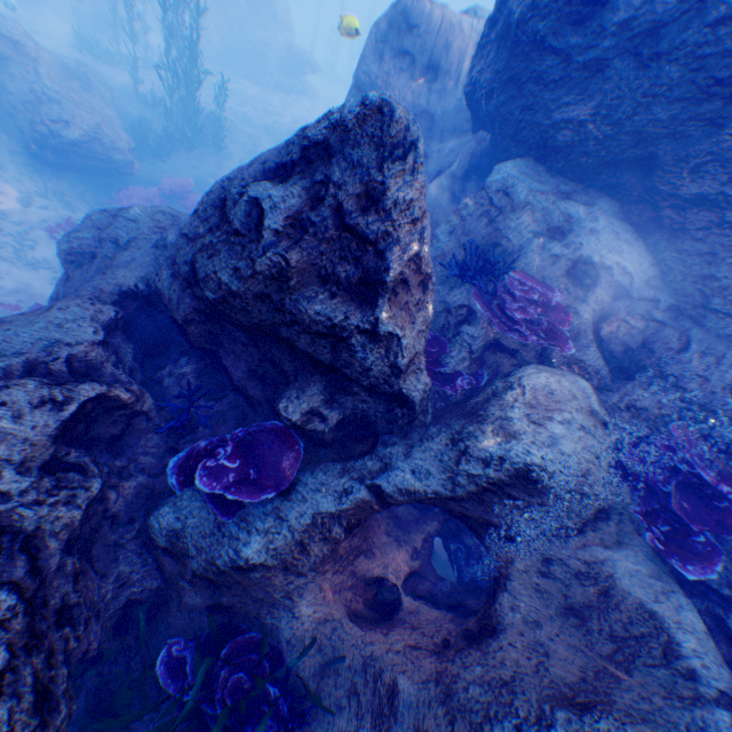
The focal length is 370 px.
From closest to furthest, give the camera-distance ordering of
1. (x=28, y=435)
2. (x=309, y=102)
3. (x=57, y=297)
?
1. (x=28, y=435)
2. (x=57, y=297)
3. (x=309, y=102)

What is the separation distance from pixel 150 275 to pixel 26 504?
2994 millimetres

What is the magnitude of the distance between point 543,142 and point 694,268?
2997 mm

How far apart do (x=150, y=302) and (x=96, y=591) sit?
10.8 feet

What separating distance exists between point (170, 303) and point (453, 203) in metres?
6.40

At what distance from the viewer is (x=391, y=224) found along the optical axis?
3348 mm

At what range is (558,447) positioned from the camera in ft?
12.1

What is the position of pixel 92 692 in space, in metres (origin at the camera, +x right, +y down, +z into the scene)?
(-2.65, 3.16, 3.54)

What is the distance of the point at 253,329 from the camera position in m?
3.75

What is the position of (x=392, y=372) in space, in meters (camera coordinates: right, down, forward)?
(0.28, 0.07, 3.79)

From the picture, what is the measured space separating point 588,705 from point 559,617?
91 cm

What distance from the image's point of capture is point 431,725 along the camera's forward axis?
10.2 feet

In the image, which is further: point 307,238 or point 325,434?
point 325,434

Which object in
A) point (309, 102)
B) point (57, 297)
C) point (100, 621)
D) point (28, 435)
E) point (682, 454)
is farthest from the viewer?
point (309, 102)

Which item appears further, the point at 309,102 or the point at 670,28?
the point at 309,102

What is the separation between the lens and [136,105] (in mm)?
17406

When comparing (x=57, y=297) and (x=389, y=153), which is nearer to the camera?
(x=389, y=153)

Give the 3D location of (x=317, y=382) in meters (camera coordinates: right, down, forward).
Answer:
(-0.53, 0.18, 4.02)

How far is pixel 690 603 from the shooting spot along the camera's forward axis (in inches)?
145

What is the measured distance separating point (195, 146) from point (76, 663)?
19.7m

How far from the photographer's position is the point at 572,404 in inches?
161

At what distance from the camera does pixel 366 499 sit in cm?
388

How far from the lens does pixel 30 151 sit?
12.4 m
